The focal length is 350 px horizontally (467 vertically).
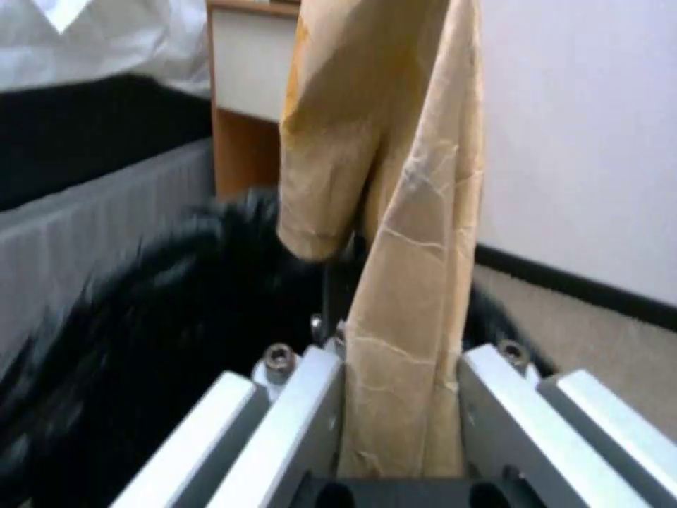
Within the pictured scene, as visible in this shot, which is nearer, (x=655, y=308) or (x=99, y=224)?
(x=99, y=224)

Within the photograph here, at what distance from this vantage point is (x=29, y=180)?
52.3 cm

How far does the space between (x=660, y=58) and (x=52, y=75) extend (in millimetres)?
1068

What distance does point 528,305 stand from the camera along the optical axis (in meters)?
0.83

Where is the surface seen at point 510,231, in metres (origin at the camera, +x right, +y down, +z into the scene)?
(0.443, -0.043, 0.880)

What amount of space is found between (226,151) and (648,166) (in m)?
0.93

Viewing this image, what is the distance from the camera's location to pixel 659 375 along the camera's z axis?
0.70 m

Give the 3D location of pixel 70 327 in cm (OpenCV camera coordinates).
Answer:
(-11.8, 2.4, 14.9)

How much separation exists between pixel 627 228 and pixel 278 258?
2.958 feet

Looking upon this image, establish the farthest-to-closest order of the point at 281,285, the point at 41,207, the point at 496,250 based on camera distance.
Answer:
the point at 496,250
the point at 41,207
the point at 281,285

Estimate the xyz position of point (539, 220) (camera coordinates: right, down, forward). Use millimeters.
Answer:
(497, -63, 845)

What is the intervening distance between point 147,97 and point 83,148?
0.477ft

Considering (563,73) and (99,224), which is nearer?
(99,224)

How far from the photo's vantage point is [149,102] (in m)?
0.68

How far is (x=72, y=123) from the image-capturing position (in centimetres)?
55.8

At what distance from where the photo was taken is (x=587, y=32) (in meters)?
0.71

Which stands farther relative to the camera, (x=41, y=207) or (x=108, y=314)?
(x=41, y=207)

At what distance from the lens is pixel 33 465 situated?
0.14 meters

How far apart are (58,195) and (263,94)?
373 millimetres

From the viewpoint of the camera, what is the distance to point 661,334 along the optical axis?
0.79 m

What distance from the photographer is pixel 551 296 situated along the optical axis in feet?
2.84

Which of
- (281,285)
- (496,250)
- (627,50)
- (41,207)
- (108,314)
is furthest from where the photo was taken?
(496,250)

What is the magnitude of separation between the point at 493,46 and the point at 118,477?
89.3 centimetres
